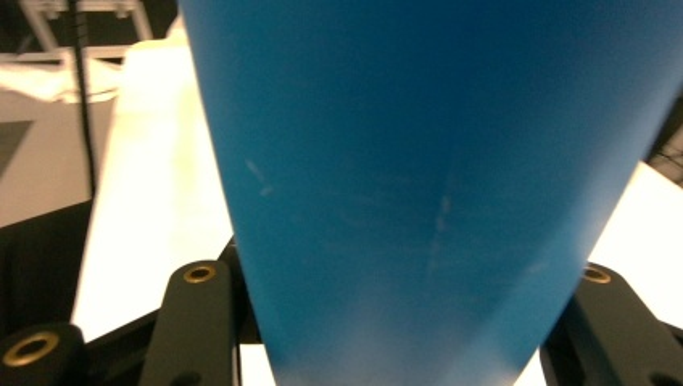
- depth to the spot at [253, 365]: 195 mm.
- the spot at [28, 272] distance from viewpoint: 365 mm.
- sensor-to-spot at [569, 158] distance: 41 mm.
